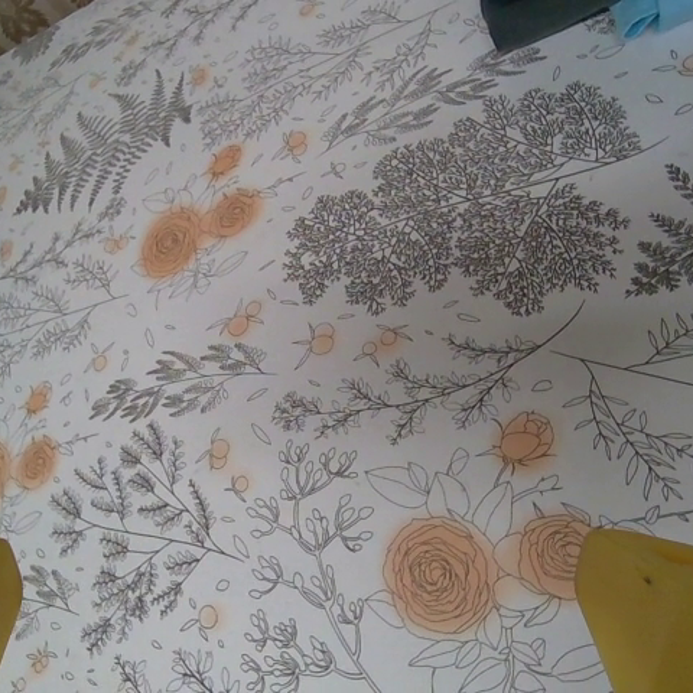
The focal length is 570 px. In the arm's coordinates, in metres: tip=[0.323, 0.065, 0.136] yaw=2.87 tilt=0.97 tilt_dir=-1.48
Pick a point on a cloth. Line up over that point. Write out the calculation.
Cloth: at (635, 22)
Where the gripper would land: (460, 582)
Error right in the picture ≈ 0.102 m
Error up in the picture ≈ 0.206 m
Picture right, in the arm's axes = (cos(yaw), sin(yaw)) = (cos(2.87), sin(2.87)) = (-0.963, 0.268)
Picture up, in the arm's axes = (-sin(yaw), cos(yaw)) = (-0.268, -0.963)
Move = error right × picture right + error up × picture up = 0.102 × (-0.963, 0.268) + 0.206 × (-0.268, -0.963) = (-0.153, -0.171) m
New position = tip + move = (0.323, 0.065) + (-0.153, -0.171) = (0.170, -0.106) m
Distance to move = √((-0.153)² + (-0.171)²) = 0.229 m
Lined up to begin with (within 0.02 m)? 0.229 ≥ 0.02, so no
